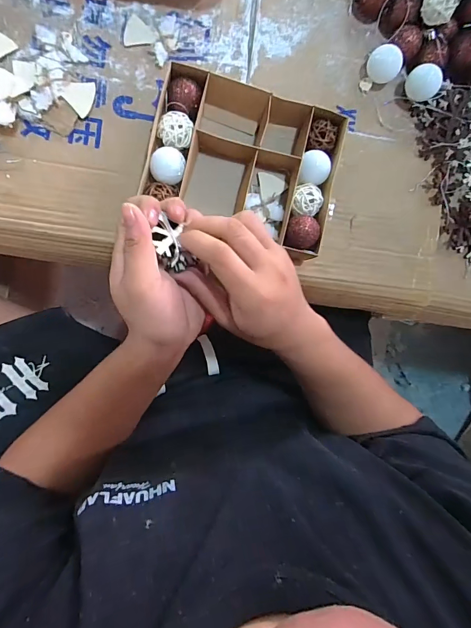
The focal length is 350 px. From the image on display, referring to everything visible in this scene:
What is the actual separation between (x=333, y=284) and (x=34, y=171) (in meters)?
0.370

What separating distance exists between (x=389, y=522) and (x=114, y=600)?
185mm

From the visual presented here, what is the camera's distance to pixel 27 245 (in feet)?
1.295

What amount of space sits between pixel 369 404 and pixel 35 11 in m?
0.560

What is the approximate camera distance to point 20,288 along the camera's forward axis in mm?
708

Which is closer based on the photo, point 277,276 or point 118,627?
point 118,627

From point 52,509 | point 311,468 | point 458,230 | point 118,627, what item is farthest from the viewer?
point 458,230

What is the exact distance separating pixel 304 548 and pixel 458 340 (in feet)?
3.809

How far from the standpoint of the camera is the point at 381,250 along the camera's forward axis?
0.439 meters

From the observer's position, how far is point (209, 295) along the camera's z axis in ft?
0.983

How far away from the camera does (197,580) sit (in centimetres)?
22.4

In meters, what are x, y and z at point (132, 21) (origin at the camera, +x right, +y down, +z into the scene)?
(-0.117, -0.332, 0.379)

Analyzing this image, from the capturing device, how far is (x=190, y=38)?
390 mm

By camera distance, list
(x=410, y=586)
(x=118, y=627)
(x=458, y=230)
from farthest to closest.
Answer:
(x=458, y=230) → (x=410, y=586) → (x=118, y=627)

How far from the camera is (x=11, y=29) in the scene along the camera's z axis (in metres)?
0.360

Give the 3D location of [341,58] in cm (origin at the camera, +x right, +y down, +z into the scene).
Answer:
(13.1, -31.7, 41.9)

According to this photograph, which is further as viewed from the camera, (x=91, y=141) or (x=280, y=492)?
(x=91, y=141)

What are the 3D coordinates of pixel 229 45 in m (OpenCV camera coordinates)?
(-0.007, -0.317, 0.397)

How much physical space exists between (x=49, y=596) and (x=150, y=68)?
47.7 centimetres

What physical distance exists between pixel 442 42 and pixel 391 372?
3.394ft

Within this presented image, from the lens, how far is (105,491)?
0.941ft

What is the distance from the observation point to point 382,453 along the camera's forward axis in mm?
350

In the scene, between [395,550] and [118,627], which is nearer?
[118,627]
